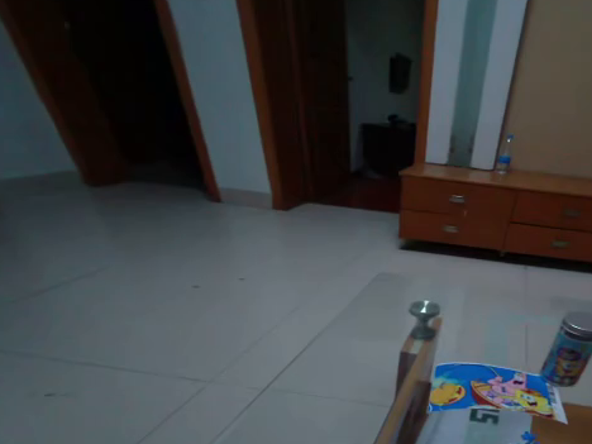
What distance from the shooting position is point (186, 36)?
7.536 feet

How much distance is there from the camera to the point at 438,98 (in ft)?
6.020

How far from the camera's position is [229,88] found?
7.578 ft

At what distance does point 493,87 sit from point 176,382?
181.4 cm

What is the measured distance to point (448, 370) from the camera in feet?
1.405

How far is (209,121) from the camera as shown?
2.443 metres

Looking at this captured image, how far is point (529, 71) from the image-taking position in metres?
1.689

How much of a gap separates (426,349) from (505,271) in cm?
119.0

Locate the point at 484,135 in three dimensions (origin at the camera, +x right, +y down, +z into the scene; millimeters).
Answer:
(806, -533, 1790)

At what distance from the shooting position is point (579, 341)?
1.146 feet

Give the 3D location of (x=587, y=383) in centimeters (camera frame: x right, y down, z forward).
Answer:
(59.2, 43.7, 63.3)

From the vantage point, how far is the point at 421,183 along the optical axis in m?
1.607

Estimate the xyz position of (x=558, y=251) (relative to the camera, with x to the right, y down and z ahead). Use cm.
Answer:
(107.0, 10.8, 148.2)

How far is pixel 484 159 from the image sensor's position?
5.966ft
